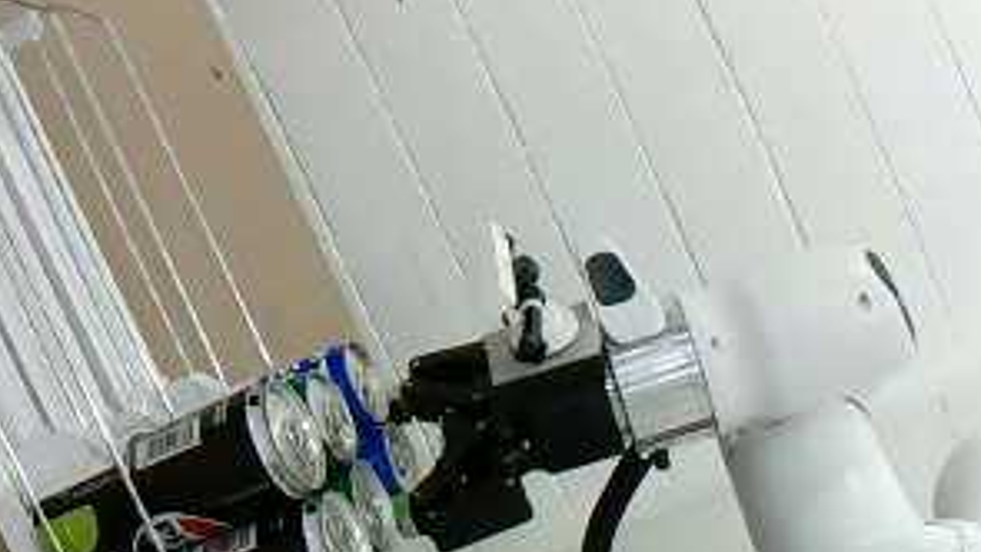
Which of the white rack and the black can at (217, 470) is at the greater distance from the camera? white rack
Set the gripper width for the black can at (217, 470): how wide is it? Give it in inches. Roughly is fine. 2
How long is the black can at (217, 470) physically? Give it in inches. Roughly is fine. 6
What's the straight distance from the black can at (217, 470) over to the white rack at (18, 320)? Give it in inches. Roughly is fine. 7
